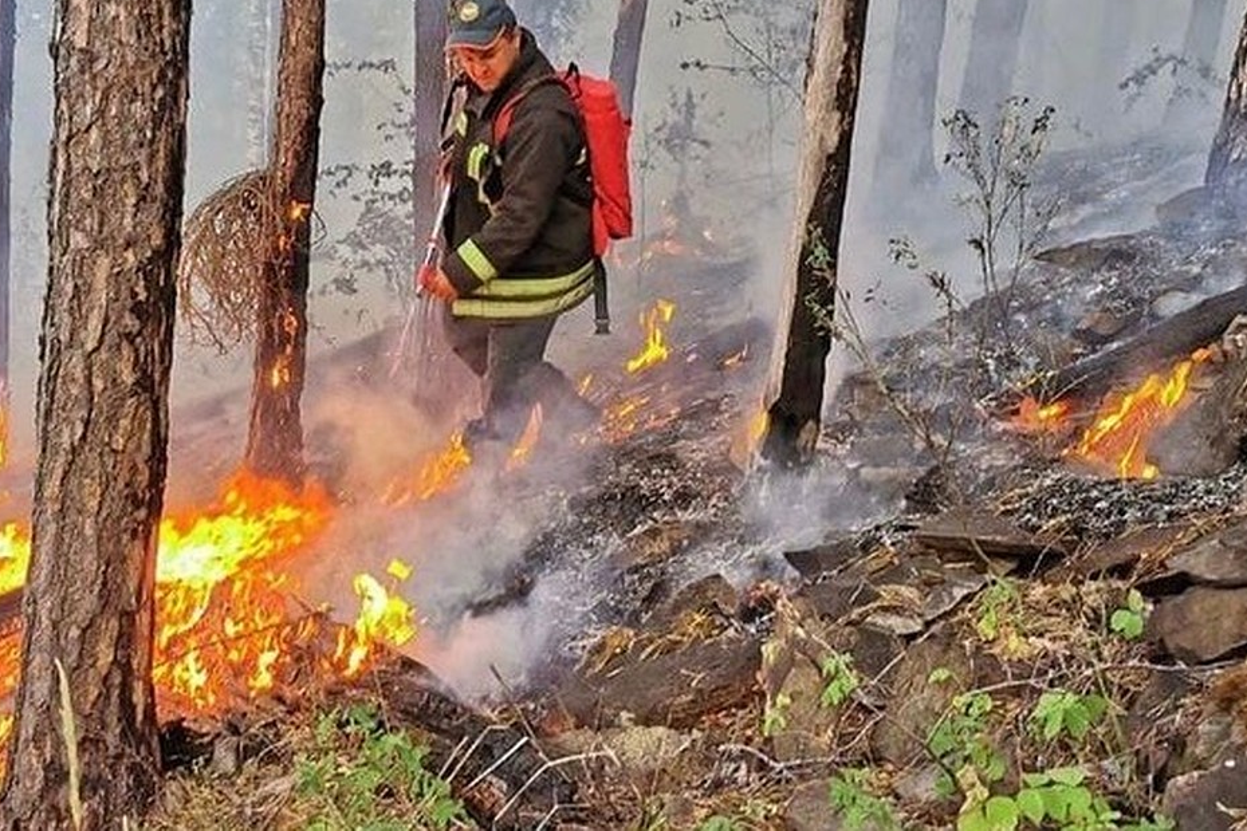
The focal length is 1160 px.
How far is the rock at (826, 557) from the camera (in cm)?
462.9
